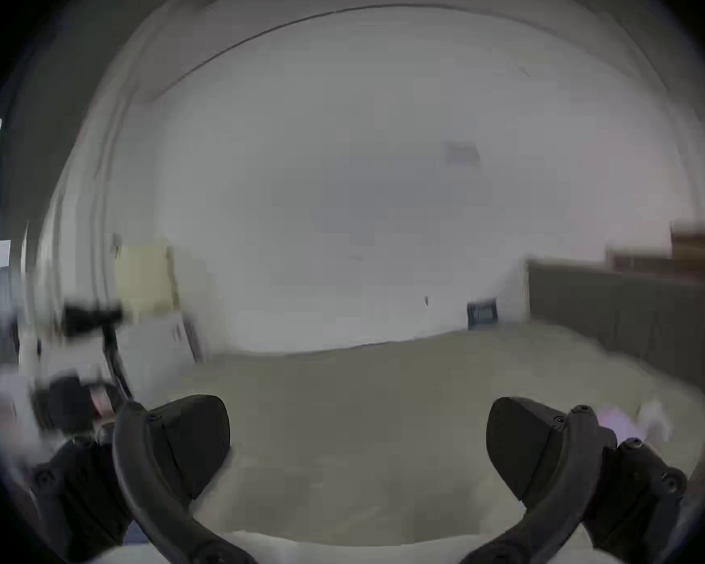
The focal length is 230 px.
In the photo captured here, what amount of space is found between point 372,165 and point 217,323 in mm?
1370

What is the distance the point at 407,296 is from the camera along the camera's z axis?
1189 mm

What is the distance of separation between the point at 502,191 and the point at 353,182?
0.831 m

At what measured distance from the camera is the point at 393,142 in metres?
1.098

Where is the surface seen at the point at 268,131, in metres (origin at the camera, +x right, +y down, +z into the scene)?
(-0.524, -0.923, 1.171)

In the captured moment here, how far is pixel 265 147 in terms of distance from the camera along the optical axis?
1186 mm

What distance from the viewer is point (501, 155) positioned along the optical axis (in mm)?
1015

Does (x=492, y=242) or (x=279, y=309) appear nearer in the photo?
(x=492, y=242)

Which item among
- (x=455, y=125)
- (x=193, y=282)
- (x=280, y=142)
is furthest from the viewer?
(x=193, y=282)

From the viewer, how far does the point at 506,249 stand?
108.4 cm

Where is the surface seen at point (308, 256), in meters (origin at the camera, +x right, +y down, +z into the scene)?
(-0.241, -0.136, 1.236)

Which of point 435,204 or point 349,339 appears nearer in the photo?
point 435,204

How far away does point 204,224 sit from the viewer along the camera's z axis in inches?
51.12

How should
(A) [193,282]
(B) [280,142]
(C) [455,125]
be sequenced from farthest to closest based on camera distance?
(A) [193,282] > (B) [280,142] > (C) [455,125]

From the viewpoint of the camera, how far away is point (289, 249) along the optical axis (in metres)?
1.245

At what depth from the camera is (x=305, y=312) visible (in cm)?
127.4

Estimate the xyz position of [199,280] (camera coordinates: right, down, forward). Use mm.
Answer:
(-1034, -16, 1354)

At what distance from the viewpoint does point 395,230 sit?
1.160 m

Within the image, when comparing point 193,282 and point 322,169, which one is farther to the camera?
point 193,282

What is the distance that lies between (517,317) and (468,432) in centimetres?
100.6

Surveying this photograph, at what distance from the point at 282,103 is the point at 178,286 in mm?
1438

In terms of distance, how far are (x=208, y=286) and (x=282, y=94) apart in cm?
134.4

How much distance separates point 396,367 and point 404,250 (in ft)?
1.960
